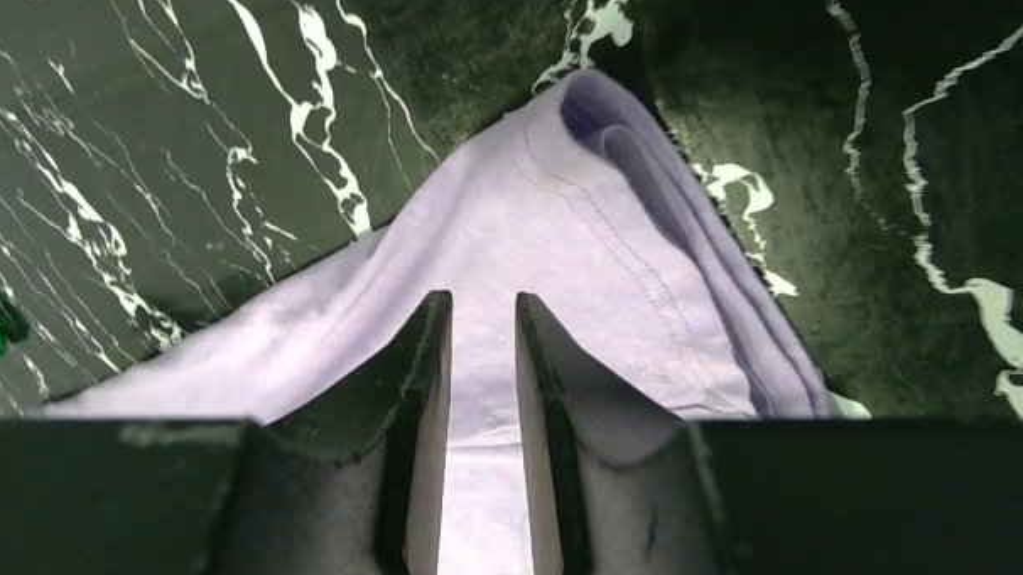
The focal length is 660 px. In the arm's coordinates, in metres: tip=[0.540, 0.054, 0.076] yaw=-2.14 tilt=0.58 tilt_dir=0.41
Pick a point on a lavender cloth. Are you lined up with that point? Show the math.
Lavender cloth: at (571, 203)
Spot straight below the gripper: (568, 202)
Error right in the image ≈ 0.000 m
Error up in the image ≈ 0.000 m
Image right, in the arm's axes = (cos(yaw), sin(yaw)) = (cos(-2.14), sin(-2.14)) = (-0.539, -0.842)
Image up, in the arm's axes = (-sin(yaw), cos(yaw)) = (0.842, -0.539)
Move = error right × image right + error up × image up = 0.000 × (-0.539, -0.842) + 0.000 × (0.842, -0.539) = (0.000, 0.000) m
Target = tip + move = (0.540, 0.054) + (0.000, 0.000) = (0.540, 0.054) m
Length of the move = √(0.000² + 0.000²) = 0.000 m
Lined up (within 0.02 m)? 0.000 < 0.02, so yes
